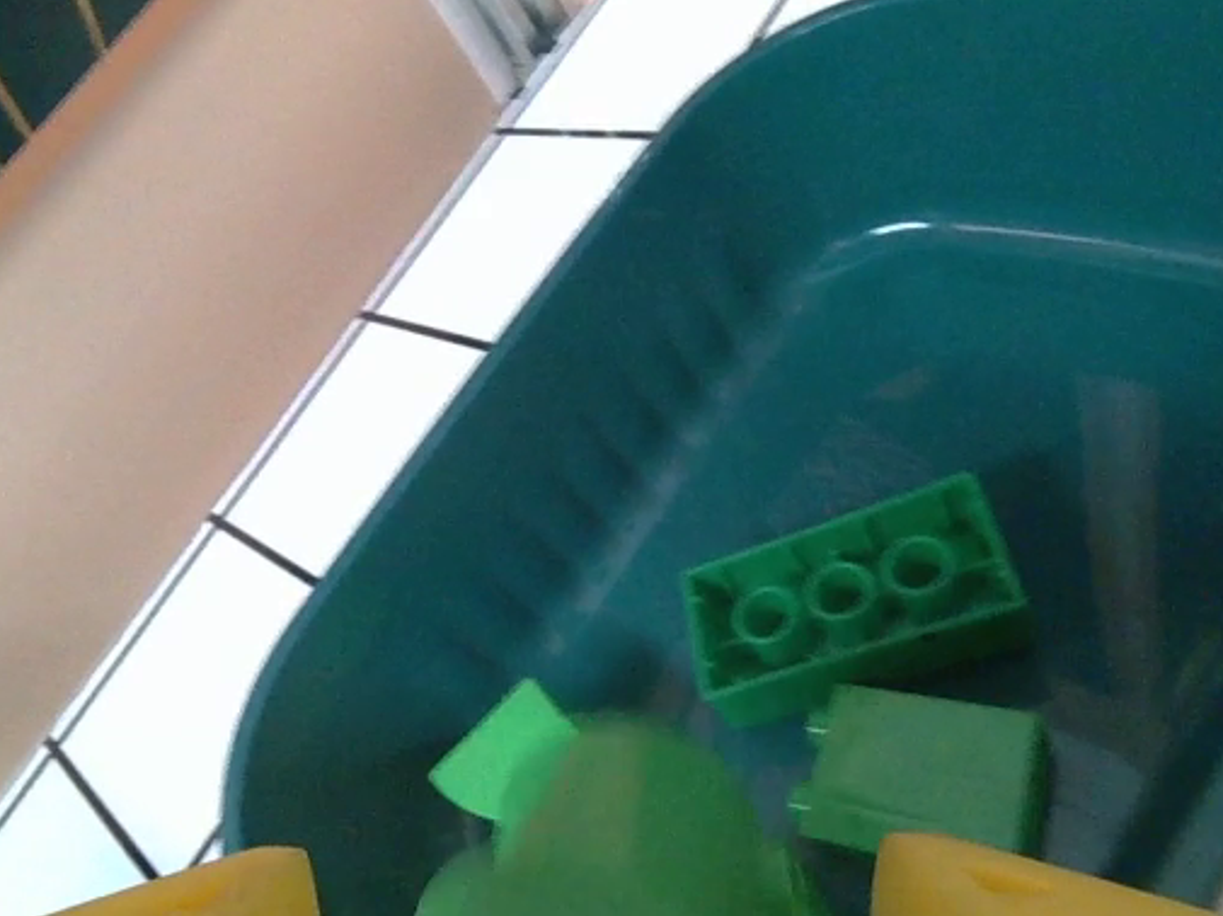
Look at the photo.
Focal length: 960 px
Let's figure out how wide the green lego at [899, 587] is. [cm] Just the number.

3.4

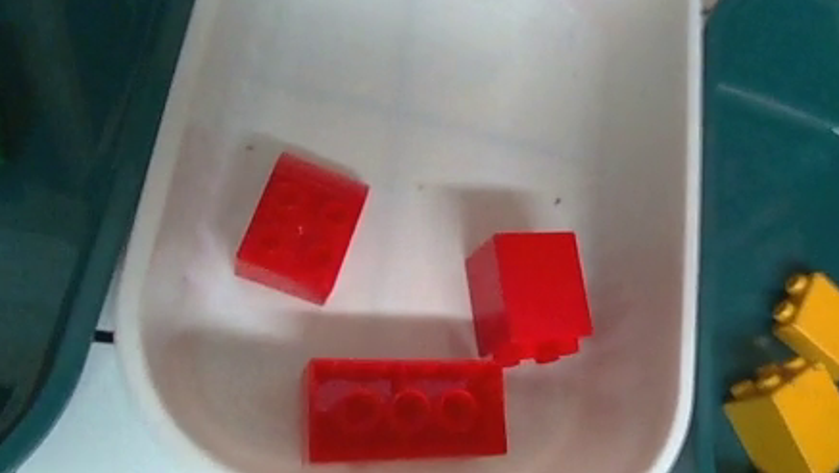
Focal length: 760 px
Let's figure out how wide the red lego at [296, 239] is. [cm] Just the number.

3.1

